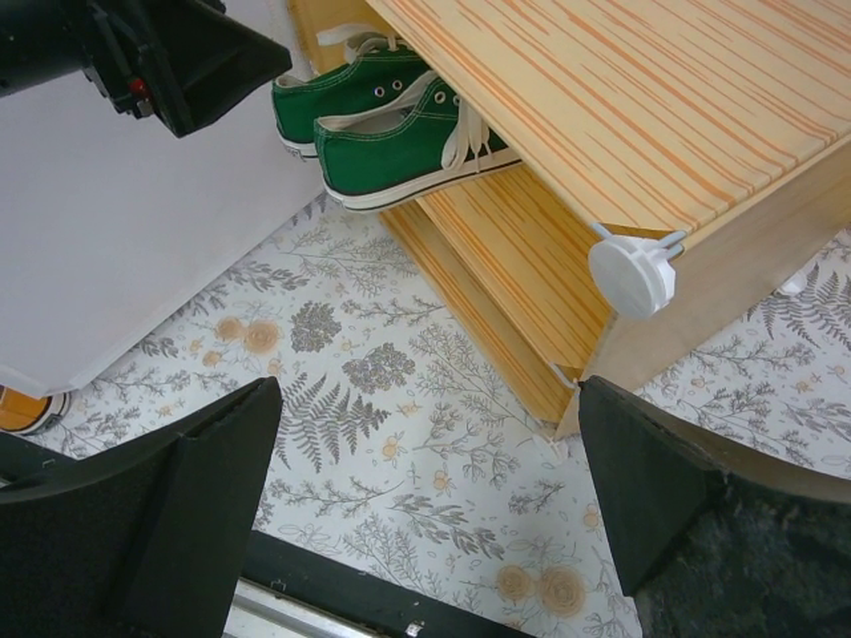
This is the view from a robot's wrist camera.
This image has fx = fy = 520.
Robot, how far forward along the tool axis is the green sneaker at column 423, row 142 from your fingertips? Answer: Around 29.4 centimeters.
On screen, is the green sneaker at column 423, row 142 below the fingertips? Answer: No.
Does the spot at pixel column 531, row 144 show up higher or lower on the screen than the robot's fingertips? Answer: Higher.
